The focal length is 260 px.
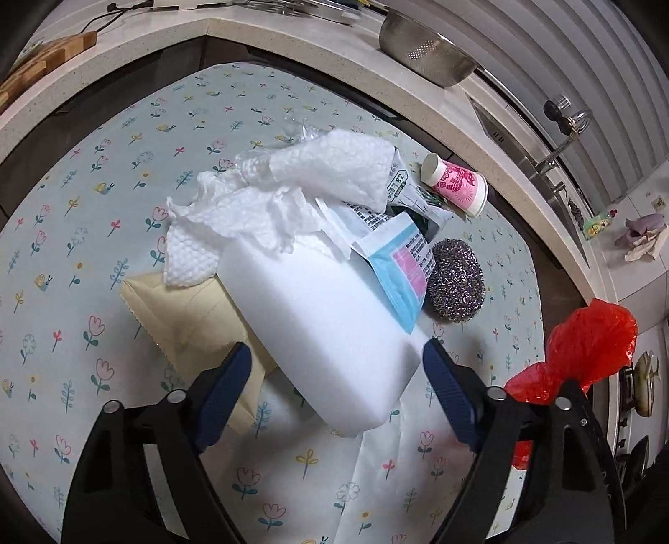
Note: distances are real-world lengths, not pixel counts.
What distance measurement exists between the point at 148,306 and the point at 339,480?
0.524 ft

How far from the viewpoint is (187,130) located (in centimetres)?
20.6

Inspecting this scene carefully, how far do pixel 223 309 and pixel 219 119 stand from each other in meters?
0.233

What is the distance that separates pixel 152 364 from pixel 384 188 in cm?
16.9

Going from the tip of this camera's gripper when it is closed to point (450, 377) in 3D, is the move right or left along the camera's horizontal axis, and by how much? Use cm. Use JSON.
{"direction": "right", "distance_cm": 4.2}

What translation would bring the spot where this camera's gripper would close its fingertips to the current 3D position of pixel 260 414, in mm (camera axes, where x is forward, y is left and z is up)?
(4, 45, -51)

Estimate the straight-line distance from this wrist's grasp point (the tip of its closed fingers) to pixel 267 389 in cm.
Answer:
5.7

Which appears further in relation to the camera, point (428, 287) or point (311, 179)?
point (428, 287)

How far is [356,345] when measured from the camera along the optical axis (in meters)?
0.103

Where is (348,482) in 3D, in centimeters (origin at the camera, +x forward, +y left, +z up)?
(13.0, -0.9, -14.2)

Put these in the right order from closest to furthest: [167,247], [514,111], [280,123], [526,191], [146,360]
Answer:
1. [167,247]
2. [146,360]
3. [280,123]
4. [526,191]
5. [514,111]

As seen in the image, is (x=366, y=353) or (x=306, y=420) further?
(x=306, y=420)

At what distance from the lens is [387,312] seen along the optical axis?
12.5cm

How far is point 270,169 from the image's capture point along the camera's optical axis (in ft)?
0.341

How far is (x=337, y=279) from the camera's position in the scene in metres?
0.116

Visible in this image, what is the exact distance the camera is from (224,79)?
27.2 centimetres

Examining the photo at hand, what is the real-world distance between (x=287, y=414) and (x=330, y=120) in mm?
333

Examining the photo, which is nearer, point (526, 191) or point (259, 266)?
point (259, 266)

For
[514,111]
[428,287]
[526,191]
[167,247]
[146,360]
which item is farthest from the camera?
[514,111]

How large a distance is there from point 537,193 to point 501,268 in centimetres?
29.1

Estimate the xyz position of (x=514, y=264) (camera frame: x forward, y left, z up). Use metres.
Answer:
(0.339, -0.285, 0.011)

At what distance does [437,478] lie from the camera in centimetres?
15.0

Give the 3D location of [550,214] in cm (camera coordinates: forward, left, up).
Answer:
(40.6, -47.0, 12.5)

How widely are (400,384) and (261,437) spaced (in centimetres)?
9.0

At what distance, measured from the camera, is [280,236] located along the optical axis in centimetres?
10.7

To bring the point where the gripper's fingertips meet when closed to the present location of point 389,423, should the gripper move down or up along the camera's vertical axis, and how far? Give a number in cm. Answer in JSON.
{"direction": "down", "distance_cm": 7.5}

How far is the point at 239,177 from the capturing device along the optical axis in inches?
4.91
